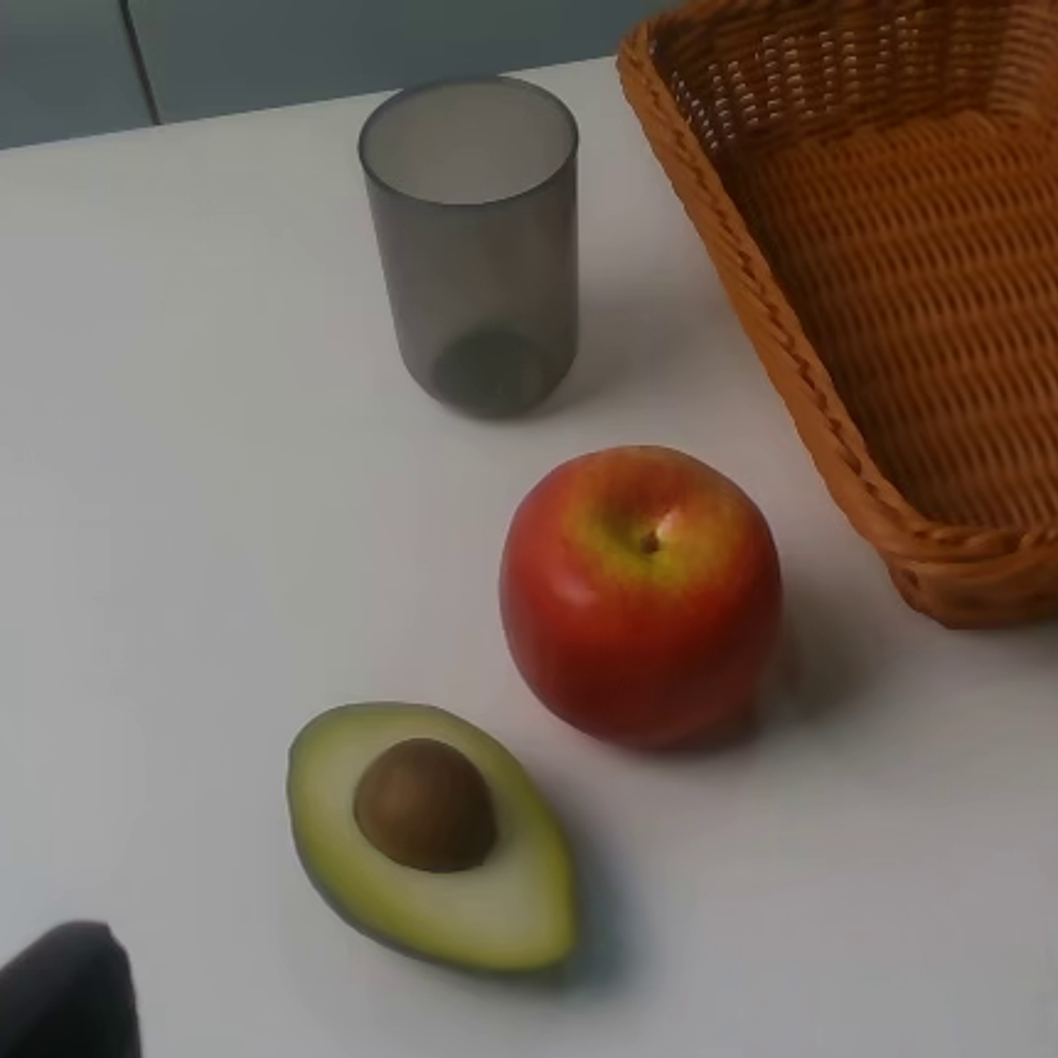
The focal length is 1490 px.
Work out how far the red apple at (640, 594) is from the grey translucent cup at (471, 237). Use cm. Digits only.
13.3

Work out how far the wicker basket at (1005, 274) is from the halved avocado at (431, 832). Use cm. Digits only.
30.6

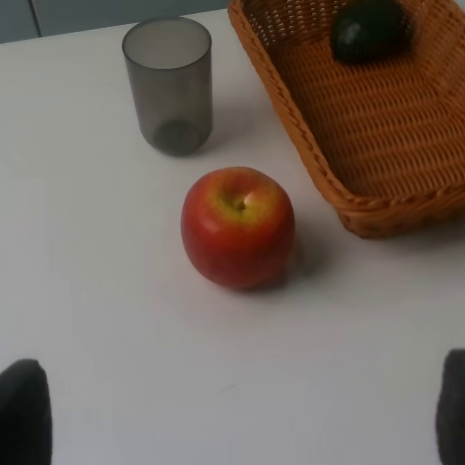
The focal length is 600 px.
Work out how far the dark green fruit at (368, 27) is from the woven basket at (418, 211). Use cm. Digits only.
22.2

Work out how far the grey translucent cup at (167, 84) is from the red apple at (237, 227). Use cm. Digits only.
13.4

